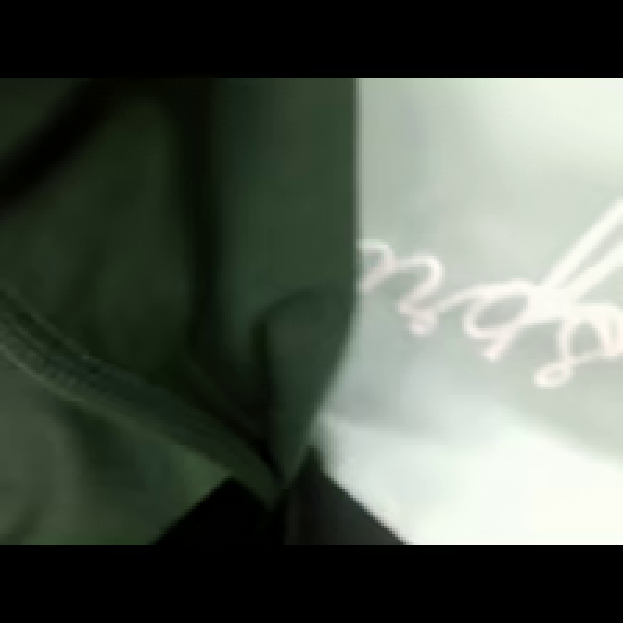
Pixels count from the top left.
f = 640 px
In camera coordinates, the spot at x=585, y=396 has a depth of 125mm.
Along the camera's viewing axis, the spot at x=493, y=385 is 135mm out.
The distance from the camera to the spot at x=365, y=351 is 148mm.
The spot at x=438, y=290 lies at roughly 132mm from the camera.
